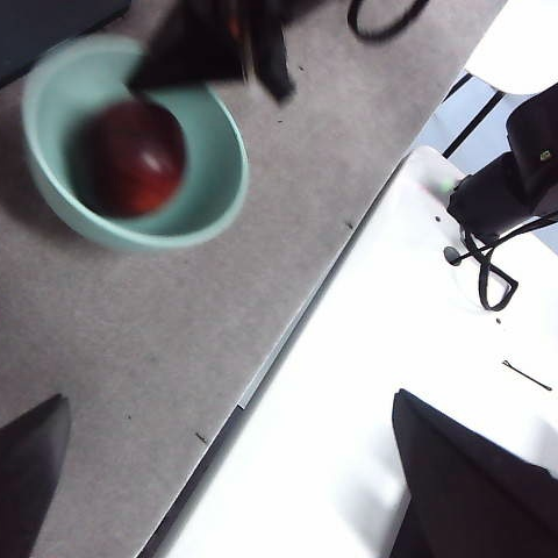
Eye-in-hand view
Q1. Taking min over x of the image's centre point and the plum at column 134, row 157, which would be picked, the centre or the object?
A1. The object

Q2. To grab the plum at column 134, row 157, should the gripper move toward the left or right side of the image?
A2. Left

